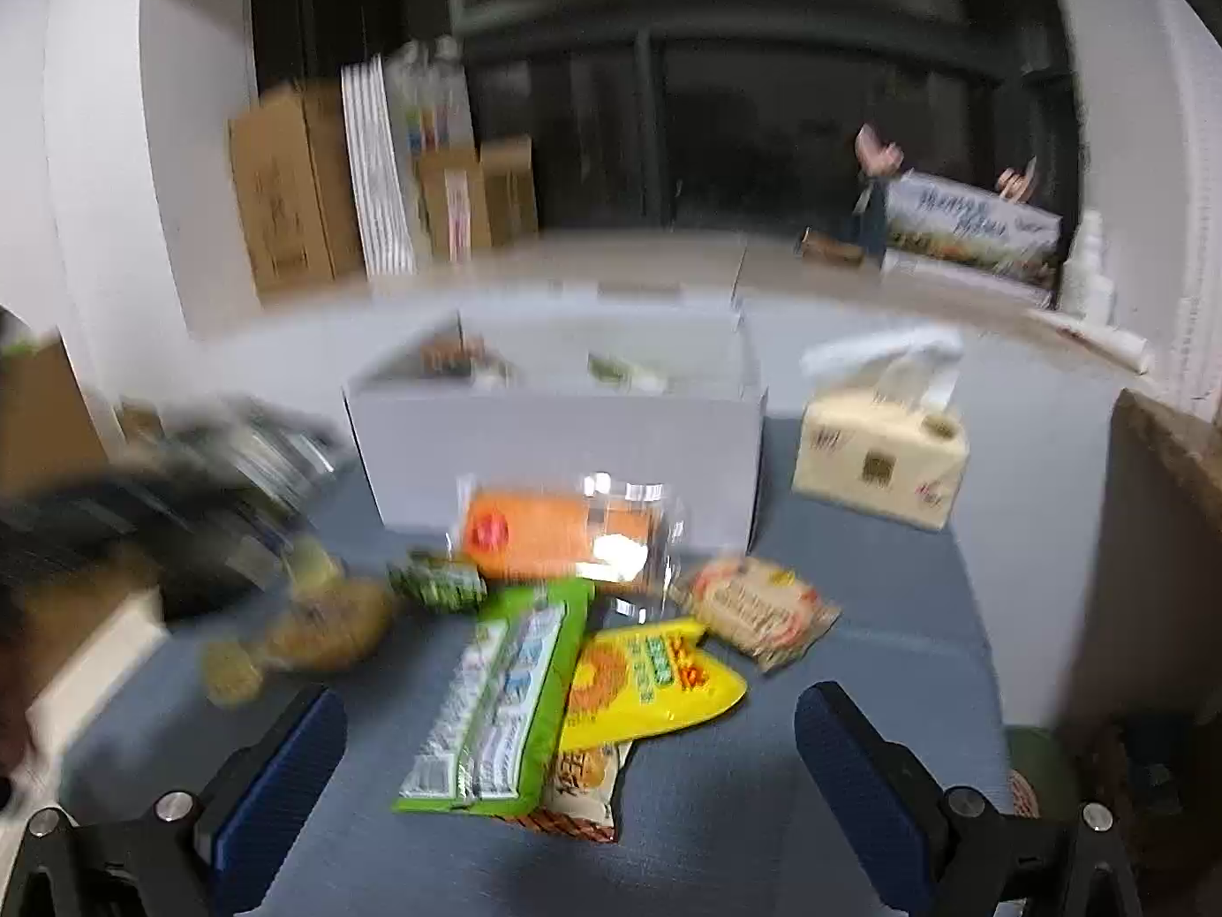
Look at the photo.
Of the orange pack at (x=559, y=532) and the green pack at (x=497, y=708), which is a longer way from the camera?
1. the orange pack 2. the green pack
1
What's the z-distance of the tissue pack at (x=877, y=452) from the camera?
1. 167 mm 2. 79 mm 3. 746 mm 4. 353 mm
4
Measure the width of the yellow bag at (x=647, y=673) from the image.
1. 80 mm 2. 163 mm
1
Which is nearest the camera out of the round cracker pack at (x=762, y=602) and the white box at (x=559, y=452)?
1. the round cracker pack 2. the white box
1
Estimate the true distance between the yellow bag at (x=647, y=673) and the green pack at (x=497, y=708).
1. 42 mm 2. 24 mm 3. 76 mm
3
